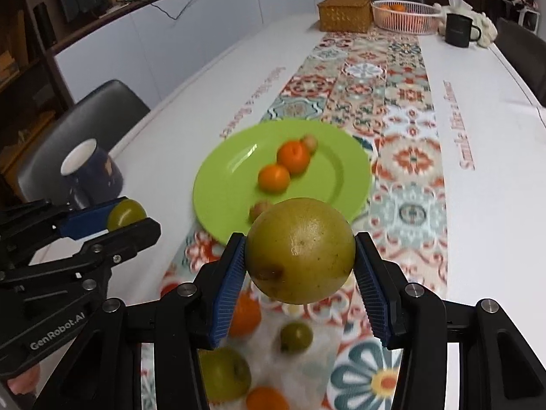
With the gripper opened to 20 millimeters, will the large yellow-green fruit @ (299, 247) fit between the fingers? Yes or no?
No.

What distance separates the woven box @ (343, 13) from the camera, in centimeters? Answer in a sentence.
From the lens, the woven box @ (343, 13) is about 73.1 centimeters away.

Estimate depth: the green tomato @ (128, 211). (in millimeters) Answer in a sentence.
The green tomato @ (128, 211) is at a depth of 138 millimeters.

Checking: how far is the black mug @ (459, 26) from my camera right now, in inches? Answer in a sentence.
Measured from the camera, the black mug @ (459, 26) is 24.1 inches away.

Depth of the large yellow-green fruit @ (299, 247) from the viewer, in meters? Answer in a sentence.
The large yellow-green fruit @ (299, 247) appears at a camera distance of 0.093 meters.

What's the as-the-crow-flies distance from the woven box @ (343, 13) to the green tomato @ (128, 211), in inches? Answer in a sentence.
As the crow flies, the woven box @ (343, 13) to the green tomato @ (128, 211) is 32.1 inches.

